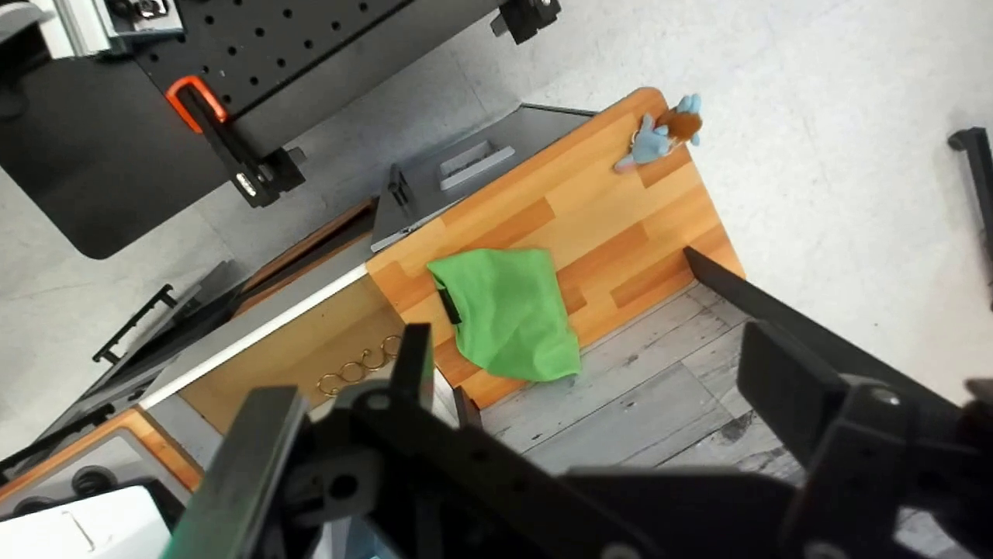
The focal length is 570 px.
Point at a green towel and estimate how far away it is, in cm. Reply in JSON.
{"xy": [515, 336], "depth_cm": 68.5}
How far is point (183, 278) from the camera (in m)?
1.22
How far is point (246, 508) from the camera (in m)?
0.08
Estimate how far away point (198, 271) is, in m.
1.22
